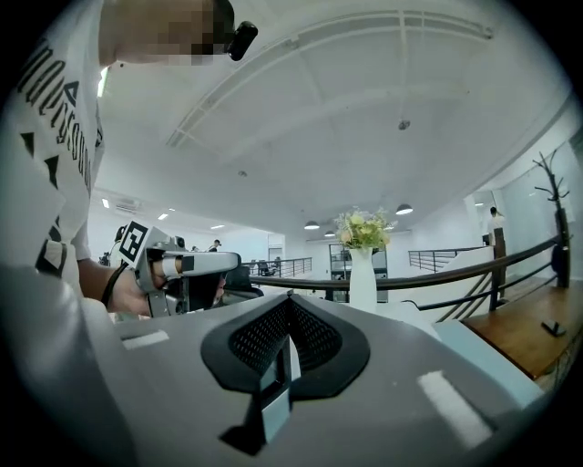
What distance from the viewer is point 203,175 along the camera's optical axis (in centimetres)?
267.9

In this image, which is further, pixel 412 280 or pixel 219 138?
pixel 219 138

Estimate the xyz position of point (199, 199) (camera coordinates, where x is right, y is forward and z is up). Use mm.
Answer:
(-2139, 2813, 673)

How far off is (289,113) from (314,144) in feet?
2.946

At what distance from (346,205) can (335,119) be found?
3.453 meters

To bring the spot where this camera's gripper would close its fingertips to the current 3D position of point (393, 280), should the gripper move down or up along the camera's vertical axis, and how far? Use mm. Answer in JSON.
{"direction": "down", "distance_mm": 306}

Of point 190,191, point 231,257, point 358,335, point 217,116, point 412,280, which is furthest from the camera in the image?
point 190,191

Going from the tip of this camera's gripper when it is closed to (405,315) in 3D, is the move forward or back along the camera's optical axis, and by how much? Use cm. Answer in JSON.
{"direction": "forward", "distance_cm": 21.9}

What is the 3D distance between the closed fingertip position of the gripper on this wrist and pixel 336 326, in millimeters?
53

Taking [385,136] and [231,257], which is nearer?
[231,257]

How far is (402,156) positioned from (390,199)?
211.8cm

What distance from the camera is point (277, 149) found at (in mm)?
2788

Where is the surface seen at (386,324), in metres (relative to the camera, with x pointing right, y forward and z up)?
(0.052, 0.057, -0.053)

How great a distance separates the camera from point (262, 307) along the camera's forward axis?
0.084 m

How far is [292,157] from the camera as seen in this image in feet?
9.966

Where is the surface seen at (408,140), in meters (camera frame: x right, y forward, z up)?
(2.586, 2.196, 1.942)

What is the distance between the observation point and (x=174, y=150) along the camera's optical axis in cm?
206.6

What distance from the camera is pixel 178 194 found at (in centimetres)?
240.7

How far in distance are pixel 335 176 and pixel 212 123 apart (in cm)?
321.8

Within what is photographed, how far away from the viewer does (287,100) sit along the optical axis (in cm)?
177.6

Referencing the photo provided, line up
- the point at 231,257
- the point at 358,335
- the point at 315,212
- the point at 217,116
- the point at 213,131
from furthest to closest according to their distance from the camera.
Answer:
the point at 315,212
the point at 213,131
the point at 217,116
the point at 231,257
the point at 358,335

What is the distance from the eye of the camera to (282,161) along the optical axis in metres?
3.156

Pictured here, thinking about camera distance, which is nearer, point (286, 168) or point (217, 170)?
point (217, 170)

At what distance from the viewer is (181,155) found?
2.201m

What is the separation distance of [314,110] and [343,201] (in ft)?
11.189

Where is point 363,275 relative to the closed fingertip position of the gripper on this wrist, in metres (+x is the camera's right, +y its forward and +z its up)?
(0.236, 0.292, -0.096)

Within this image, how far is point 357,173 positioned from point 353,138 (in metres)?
1.233
